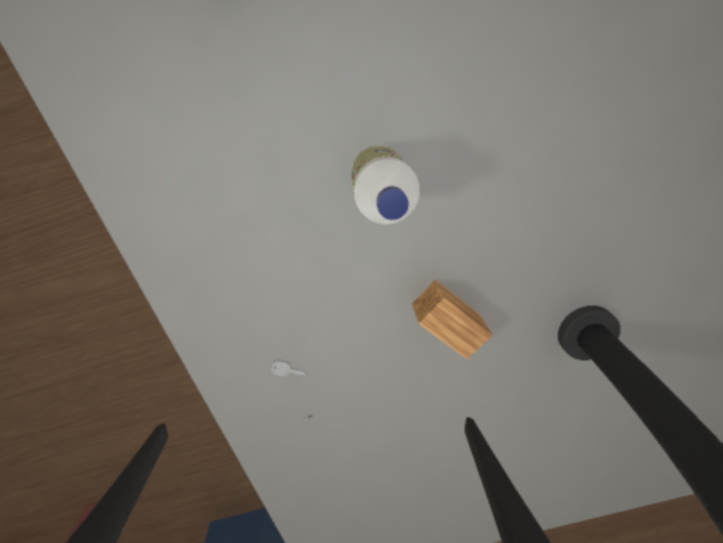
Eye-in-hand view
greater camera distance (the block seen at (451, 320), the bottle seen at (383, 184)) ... the block
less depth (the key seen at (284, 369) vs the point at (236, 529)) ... the key seen at (284, 369)
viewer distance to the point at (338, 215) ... 22.6 inches
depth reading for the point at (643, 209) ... 23.4 inches
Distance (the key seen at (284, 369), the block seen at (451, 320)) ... 10.7 inches
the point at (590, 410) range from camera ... 29.0 inches
